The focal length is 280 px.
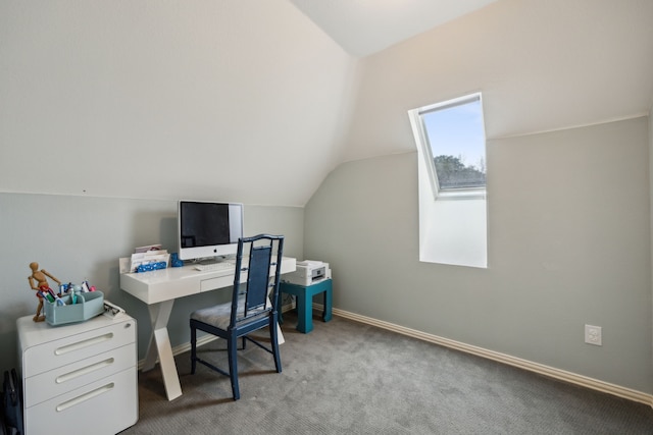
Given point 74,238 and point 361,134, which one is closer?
point 74,238

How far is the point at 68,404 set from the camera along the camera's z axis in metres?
1.34

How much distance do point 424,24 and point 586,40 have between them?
0.89 metres

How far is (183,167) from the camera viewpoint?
2.12 meters

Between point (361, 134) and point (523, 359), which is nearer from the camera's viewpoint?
point (523, 359)

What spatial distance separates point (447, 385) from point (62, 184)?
282cm

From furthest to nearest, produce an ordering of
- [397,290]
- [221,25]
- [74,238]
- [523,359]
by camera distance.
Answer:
1. [397,290]
2. [523,359]
3. [74,238]
4. [221,25]

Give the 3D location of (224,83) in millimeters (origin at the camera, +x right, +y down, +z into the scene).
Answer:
(-642, -851, 1778)

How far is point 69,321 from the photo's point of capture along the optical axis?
57.0 inches

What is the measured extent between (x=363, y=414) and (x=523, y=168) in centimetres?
206

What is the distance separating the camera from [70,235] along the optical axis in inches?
71.4

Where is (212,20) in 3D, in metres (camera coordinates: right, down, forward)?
(-0.60, -1.04, 1.48)

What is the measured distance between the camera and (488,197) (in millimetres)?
2303

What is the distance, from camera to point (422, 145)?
8.98 feet

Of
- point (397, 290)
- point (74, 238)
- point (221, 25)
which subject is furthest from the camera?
point (397, 290)

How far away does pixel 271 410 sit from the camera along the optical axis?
1679mm

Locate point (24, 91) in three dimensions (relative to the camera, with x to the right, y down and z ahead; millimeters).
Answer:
(-1398, -587, 1305)

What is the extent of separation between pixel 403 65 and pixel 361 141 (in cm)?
87

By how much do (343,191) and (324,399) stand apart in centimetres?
204

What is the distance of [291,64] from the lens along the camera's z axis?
192 centimetres

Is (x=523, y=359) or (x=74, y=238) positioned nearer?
(x=74, y=238)

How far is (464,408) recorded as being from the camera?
1.71m

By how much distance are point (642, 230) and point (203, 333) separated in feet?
10.9
